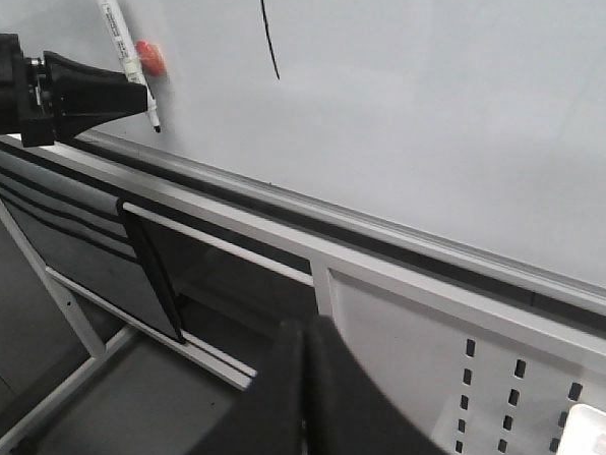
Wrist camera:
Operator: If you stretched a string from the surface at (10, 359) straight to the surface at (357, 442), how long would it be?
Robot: 128.0cm
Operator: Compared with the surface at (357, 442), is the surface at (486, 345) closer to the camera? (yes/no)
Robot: No
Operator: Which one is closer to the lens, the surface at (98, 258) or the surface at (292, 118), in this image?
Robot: The surface at (292, 118)
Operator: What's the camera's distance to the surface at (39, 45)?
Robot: 50.5cm
